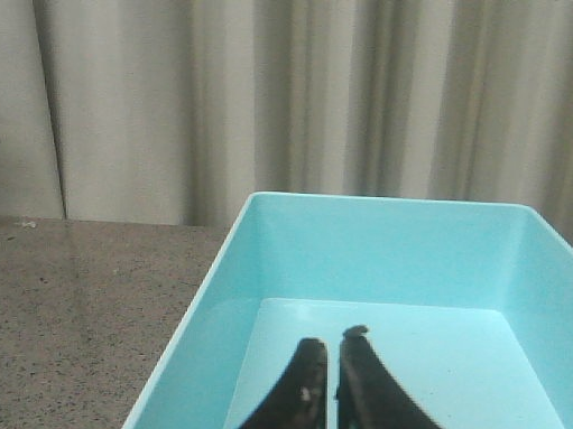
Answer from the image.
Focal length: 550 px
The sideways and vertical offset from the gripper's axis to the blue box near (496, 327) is 14.5cm to the right and 15.8cm down.
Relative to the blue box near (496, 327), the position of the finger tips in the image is lower.
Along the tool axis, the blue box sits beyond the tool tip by 31.9cm.
